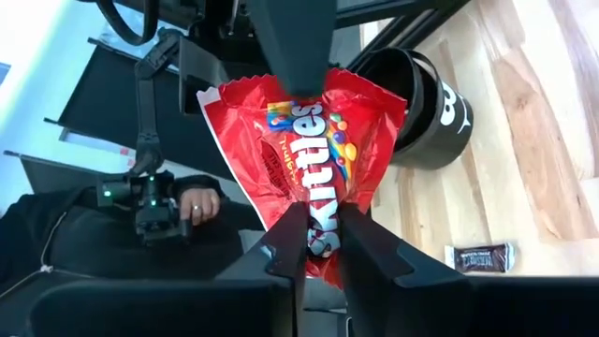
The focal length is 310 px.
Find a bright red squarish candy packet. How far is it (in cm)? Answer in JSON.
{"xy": [306, 148], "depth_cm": 9.6}
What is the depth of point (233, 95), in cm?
11.0
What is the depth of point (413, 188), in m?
0.431
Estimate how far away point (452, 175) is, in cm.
37.8
